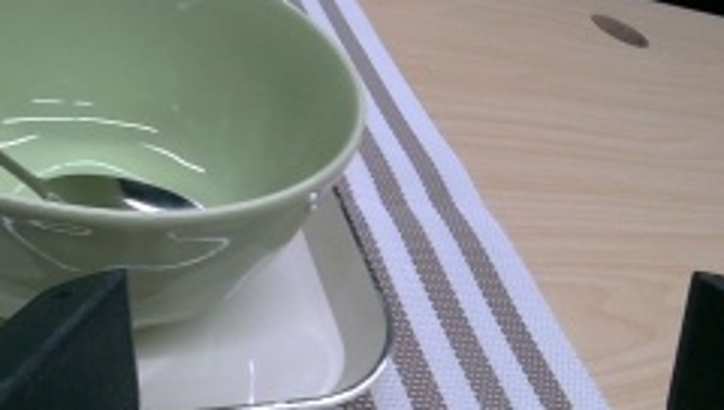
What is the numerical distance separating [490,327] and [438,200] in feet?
0.213

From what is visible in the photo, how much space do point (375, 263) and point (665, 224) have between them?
169mm

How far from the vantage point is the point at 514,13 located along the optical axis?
47.6 centimetres

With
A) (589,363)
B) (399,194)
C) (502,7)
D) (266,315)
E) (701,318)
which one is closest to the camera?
(701,318)

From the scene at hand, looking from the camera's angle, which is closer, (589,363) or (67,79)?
(67,79)

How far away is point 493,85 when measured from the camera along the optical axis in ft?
1.220

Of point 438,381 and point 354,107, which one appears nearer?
point 354,107

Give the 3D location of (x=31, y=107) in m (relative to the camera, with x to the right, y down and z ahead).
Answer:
(-0.098, -0.029, 0.195)

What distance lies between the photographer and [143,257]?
12.2 cm

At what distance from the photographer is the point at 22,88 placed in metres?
0.192

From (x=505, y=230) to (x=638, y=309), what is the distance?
0.060 m

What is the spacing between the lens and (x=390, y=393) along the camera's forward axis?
18.6 centimetres

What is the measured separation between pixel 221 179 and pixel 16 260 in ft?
0.316

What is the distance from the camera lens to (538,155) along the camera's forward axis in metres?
0.329

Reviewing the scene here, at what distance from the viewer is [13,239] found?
0.370 feet

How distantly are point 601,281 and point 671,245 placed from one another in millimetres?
62

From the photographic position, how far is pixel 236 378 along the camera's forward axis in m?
0.171

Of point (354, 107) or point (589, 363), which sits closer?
point (354, 107)

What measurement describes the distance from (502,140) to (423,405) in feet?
0.576

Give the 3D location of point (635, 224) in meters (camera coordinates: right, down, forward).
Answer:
(0.127, 0.010, 0.308)

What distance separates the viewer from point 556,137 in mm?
351

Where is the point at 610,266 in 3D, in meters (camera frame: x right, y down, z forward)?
(0.104, 0.026, 0.275)

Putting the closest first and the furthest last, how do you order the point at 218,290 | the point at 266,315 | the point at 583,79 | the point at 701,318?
the point at 701,318, the point at 218,290, the point at 266,315, the point at 583,79
